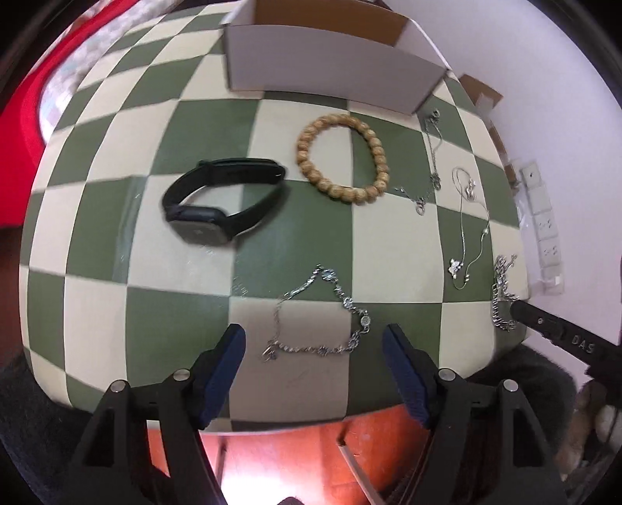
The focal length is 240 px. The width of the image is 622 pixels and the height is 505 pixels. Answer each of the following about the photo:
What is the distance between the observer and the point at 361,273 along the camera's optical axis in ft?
0.502

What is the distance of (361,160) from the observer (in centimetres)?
16.7

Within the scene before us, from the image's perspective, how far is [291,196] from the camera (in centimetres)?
15.2

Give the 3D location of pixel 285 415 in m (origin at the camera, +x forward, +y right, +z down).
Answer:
(0.129, -0.017, 0.097)

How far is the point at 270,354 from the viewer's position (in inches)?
5.30

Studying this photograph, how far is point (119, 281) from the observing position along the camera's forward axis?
0.399ft

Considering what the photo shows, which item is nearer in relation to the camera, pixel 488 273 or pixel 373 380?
pixel 373 380

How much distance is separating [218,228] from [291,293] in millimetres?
57

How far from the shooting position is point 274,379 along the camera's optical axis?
13.2cm

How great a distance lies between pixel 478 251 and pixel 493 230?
0.041 metres

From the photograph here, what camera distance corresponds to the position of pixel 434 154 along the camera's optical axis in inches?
7.29

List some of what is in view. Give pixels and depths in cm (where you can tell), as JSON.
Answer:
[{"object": "thin silver bracelet", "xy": [319, 315]}, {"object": "black smartwatch", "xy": [222, 202]}, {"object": "wooden bead bracelet", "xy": [344, 154]}, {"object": "open white box", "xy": [331, 66], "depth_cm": 13.8}]

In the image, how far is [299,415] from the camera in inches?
5.15

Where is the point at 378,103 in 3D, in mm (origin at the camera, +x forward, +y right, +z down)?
(177, 60, -147)

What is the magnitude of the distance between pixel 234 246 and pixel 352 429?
0.642 metres

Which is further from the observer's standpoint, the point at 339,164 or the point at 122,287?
the point at 339,164

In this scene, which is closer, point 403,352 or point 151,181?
point 403,352

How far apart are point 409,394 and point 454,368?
0.119 metres
